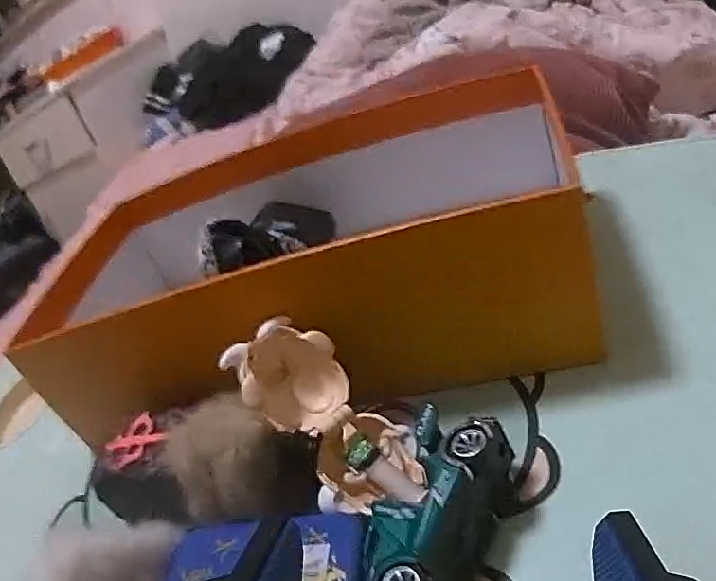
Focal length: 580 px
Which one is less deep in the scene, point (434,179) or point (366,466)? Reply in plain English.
Point (366,466) is closer.

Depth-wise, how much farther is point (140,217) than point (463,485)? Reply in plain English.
The gap is 0.169 meters.

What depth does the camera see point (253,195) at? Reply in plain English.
Estimated at 0.301 meters.

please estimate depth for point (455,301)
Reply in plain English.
Somewhere near 0.186 meters.

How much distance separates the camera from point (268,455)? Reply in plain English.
Its depth is about 0.181 meters.

